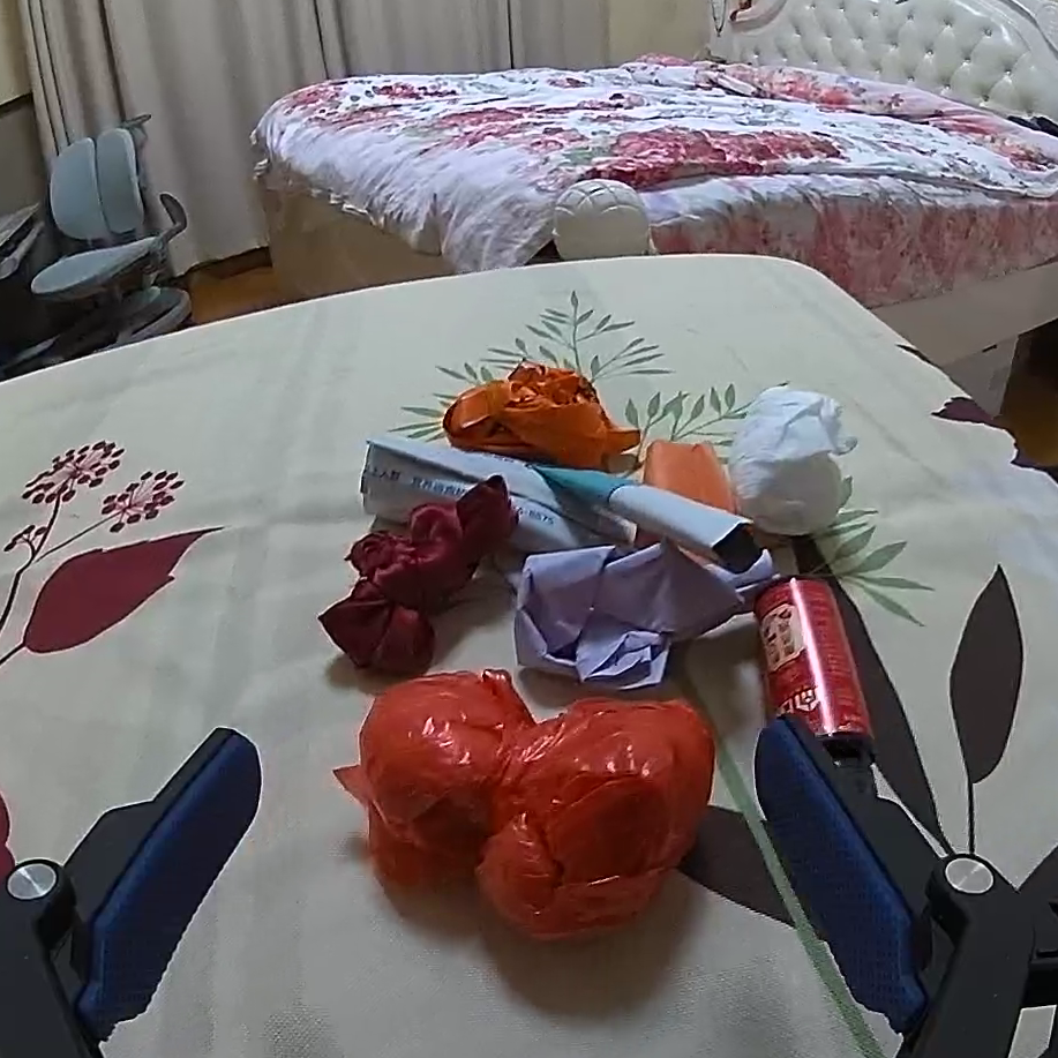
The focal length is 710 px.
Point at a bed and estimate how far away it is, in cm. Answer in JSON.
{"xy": [667, 160], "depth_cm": 68.5}
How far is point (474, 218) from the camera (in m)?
0.687
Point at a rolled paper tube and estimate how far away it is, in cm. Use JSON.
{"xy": [553, 496], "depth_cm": 22.4}
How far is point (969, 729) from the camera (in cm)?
15.8
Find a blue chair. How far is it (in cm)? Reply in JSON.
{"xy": [102, 230], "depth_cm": 200.9}
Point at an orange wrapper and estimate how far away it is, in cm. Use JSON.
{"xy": [529, 413], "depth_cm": 23.3}
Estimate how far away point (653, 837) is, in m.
0.116
